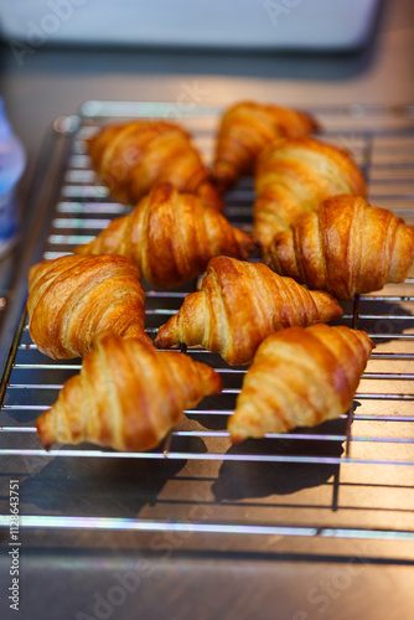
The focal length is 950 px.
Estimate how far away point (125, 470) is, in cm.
55.7
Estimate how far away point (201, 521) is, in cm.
53.6
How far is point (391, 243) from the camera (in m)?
0.58
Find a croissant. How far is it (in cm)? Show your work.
Pixel: (242, 309)
Edge pixels: (160, 329), (334, 299)
Size in pixels = sqrt((334 - 160)^2 + (329 - 299)^2) = 177 px
True size: about 10.3 cm
Depth = focal length * true size / size in pixels = 950 * 10.3 / 177 = 55.3 cm
